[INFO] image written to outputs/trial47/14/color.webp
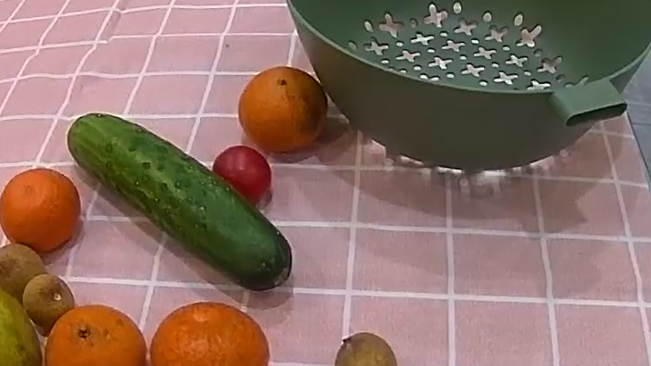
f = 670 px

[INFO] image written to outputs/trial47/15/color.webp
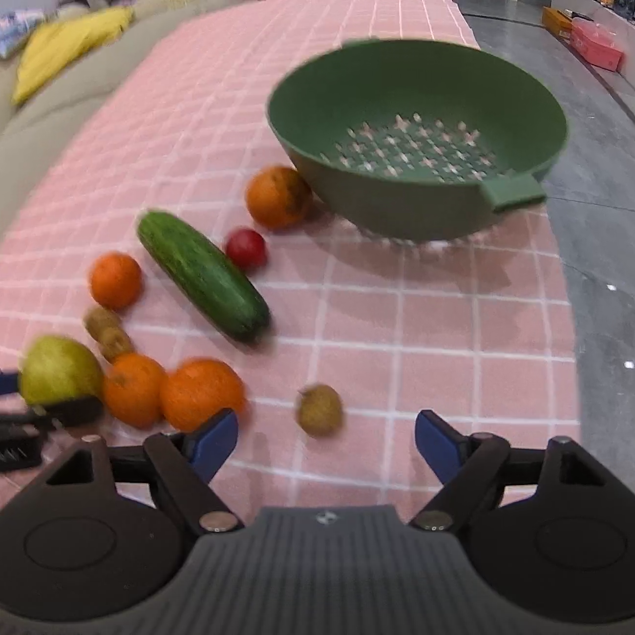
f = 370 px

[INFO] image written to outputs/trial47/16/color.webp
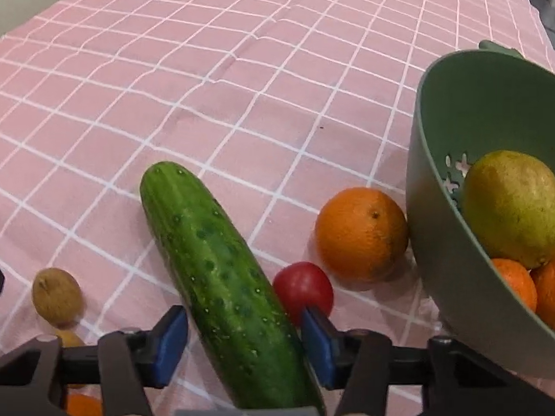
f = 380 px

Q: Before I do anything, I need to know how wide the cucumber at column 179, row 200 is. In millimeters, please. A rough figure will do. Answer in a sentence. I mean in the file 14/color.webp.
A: In reality, the cucumber at column 179, row 200 is 36 millimeters wide.
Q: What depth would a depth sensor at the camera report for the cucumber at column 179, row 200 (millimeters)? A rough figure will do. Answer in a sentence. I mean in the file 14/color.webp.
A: The camera is separated from the cucumber at column 179, row 200 by 298 millimeters.
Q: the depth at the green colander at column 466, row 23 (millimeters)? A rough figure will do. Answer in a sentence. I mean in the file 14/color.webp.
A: The distance from the camera to the green colander at column 466, row 23 is 419 millimeters.
